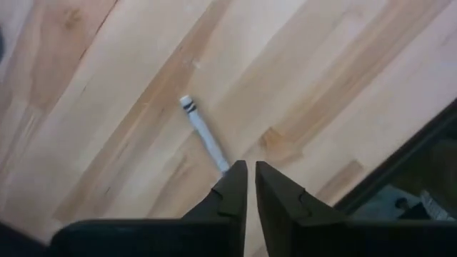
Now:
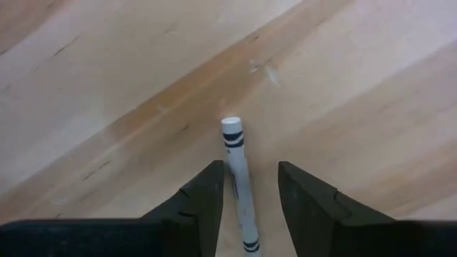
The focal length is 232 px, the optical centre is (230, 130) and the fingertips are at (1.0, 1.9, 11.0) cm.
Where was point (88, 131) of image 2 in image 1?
[111, 129]
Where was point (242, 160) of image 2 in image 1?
[198, 118]
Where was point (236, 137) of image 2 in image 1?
[190, 105]
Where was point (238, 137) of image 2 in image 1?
[190, 105]
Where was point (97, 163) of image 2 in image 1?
[122, 146]
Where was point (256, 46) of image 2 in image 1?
[183, 53]
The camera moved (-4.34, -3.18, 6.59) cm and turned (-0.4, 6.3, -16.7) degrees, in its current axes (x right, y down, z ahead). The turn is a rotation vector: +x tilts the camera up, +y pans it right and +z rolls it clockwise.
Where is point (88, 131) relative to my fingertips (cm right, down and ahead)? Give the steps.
Same point in image 1: (111, 129)
Lens distortion: small
Corrected for the turn = (111, 129) rotated by (0.4, -6.3, 16.7) degrees = (83, 87)
Parallax in y = 87 - 131 = -44 px
Pixels from centre = 87 - 130 = -43 px
Depth = (focal length * move down - pixels from centre * move ahead) / parallax = (232 * (-3.18) - (-43) * 6.59) / (-44) = (-737.76 - (-283.37)) / (-44) = -454.39 / (-44) = 10.3 cm
Right of the camera = (x - centre x) * depth / focal length = (88 - 230) * 10.3 / 232 = -6.3 cm
Down from the camera = (y - centre y) * depth / focal length = (131 - 130) * 10.3 / 232 = 0.0 cm
From the fingertips = (right, down, depth) - fingertips = (-6.3, 0.0, 10.3) - (1.0, 1.9, 11.0) = (-7.3, -1.9, -0.7) cm
Is that point where the fingertips would close? no
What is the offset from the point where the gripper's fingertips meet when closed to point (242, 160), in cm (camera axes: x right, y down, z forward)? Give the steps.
Same point in image 1: (198, 118)
Lens distortion: small
Corrected for the turn = (198, 118) rotated by (0.4, -6.3, 16.7) degrees = (177, 104)
Parallax in x = 177 - 242 = -65 px
Pixels from centre = 177 - 230 = -53 px
Depth = (focal length * move right - pixels from centre * move ahead) / parallax = (232 * (-4.34) - (-53) * 6.59) / (-65) = (-1006.88 - (-349.27)) / (-65) = -657.61 / (-65) = 10.1 cm
Right of the camera = (x - centre x) * depth / focal length = (242 - 230) * 10.1 / 232 = 0.5 cm
Down from the camera = (y - centre y) * depth / focal length = (160 - 130) * 10.1 / 232 = 1.3 cm
From the fingertips = (right, down, depth) - fingertips = (0.5, 1.3, 10.1) - (1.0, 1.9, 11.0) = (-0.5, -0.6, -0.9) cm
Is that point where the fingertips would close? yes
